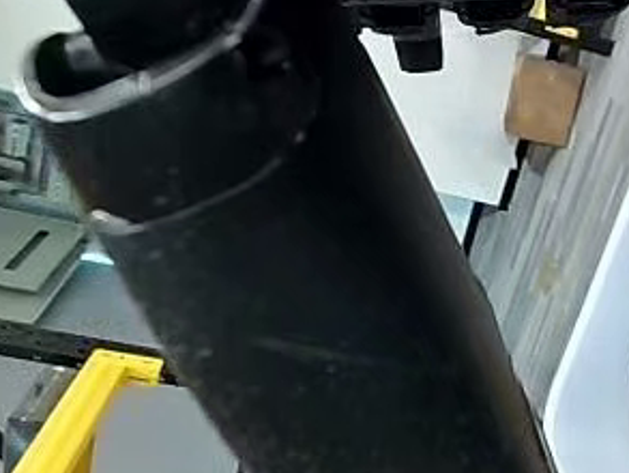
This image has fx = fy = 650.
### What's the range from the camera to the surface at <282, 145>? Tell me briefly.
Measured from the camera, the surface at <282, 145> is 2.5 inches away.

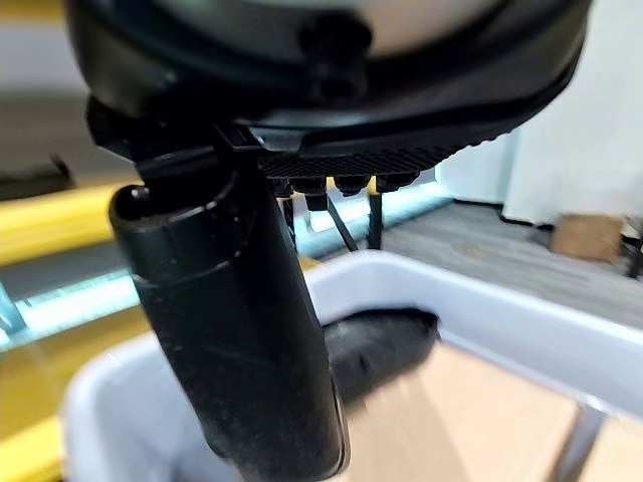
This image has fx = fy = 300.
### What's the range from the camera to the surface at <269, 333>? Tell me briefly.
Measured from the camera, the surface at <269, 333> is 2.8 inches away.

